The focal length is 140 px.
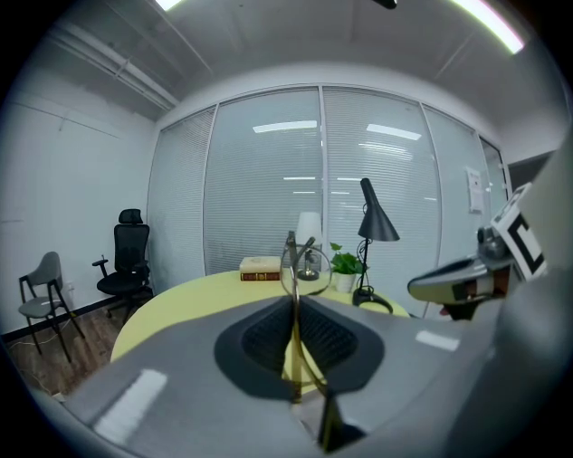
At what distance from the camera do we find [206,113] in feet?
3.819

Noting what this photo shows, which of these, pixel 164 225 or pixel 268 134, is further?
pixel 164 225

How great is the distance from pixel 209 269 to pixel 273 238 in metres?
0.715

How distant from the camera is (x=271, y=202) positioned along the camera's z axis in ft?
3.467

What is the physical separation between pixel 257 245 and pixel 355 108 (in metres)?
1.498

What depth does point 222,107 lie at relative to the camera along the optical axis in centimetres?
111.8

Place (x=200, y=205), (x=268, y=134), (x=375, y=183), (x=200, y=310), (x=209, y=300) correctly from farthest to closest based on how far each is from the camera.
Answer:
(x=200, y=205)
(x=268, y=134)
(x=375, y=183)
(x=209, y=300)
(x=200, y=310)

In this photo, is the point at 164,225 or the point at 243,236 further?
the point at 164,225

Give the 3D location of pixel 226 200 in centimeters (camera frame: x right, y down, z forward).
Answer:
(-52.0, -24.7, 112.3)

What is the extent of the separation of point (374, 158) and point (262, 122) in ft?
3.326

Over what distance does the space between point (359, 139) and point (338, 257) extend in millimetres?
974

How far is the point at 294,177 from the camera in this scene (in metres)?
1.019

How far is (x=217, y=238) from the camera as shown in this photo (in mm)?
1151

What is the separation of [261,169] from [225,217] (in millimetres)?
508

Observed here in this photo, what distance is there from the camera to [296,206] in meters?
1.025

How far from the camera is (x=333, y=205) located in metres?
0.971

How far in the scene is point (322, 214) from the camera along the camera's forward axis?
3.226ft

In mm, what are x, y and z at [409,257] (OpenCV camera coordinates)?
(998, 237, 869)

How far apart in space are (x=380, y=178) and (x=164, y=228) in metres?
2.226

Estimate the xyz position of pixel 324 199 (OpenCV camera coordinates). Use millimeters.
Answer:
(281, -218, 974)

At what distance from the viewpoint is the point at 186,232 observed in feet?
4.001

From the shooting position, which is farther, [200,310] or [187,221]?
[187,221]

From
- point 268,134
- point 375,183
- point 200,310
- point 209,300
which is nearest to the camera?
point 200,310
